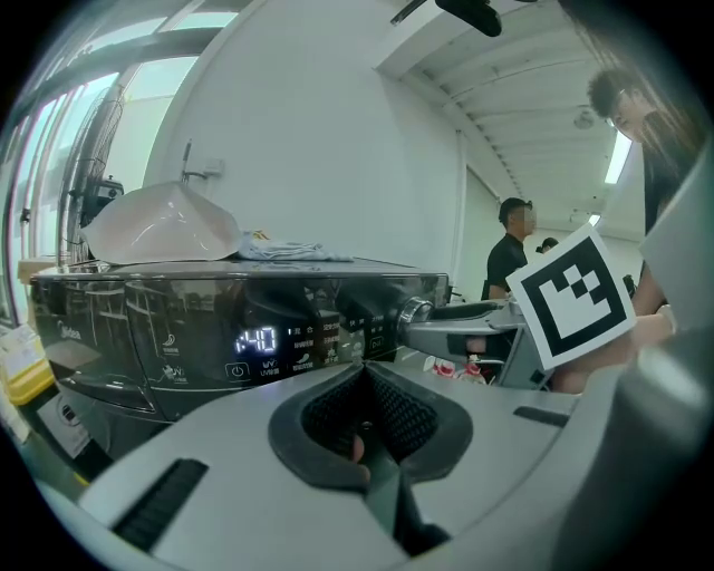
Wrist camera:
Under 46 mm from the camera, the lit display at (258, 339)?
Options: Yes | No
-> No
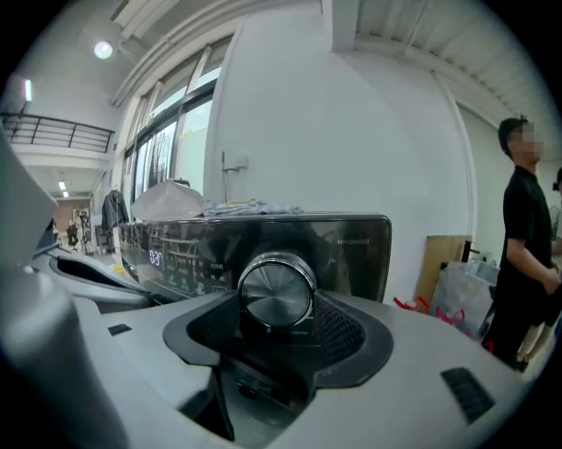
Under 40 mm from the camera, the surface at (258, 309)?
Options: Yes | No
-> No
